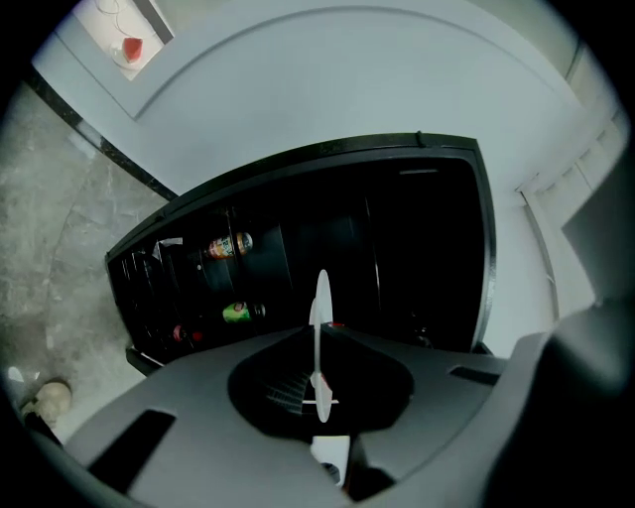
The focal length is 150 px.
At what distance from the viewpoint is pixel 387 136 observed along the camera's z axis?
13.5cm
